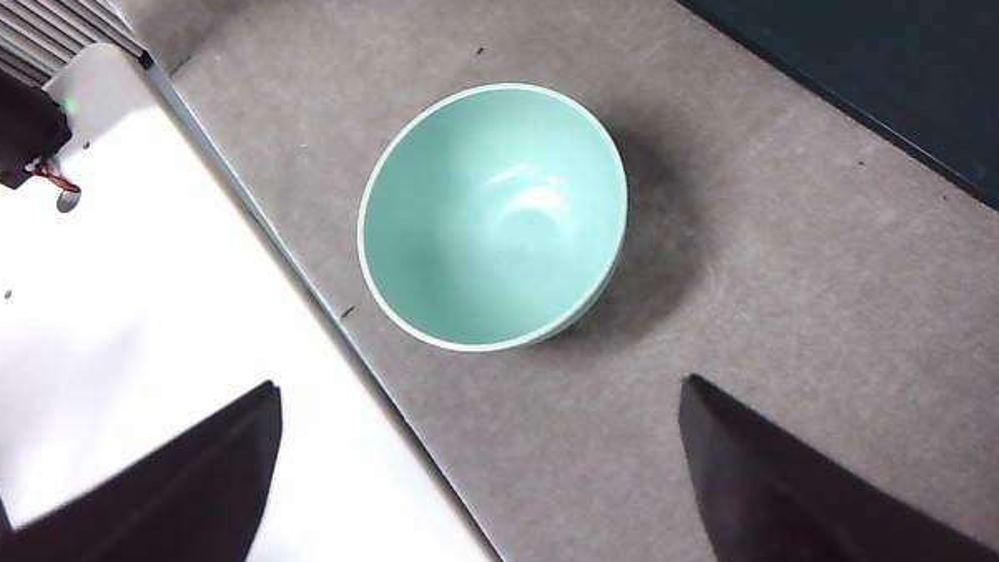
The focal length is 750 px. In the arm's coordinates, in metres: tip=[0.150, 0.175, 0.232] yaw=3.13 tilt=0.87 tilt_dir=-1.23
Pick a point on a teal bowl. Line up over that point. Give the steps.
Teal bowl: at (491, 228)
Spot straight below the gripper: (675, 502)
Gap right in the picture ≈ -0.075 m
Gap up in the picture ≈ 0.127 m
Picture right, in the arm's axes = (cos(yaw), sin(yaw)) = (cos(3.13), sin(3.13)) = (-1.000, 0.012)
Picture up, in the arm's axes = (-sin(yaw), cos(yaw)) = (-0.012, -1.000)
Move = gap right × picture right + gap up × picture up = -0.075 × (-1.000, 0.012) + 0.127 × (-0.012, -1.000) = (0.073, -0.128) m
Target = tip + move = (0.150, 0.175) + (0.073, -0.128) = (0.223, 0.047) m
Distance to move = √(0.073² + (-0.128)²) = 0.147 m
Lined up before the move (within 0.02 m)? 0.147 ≥ 0.02, so no
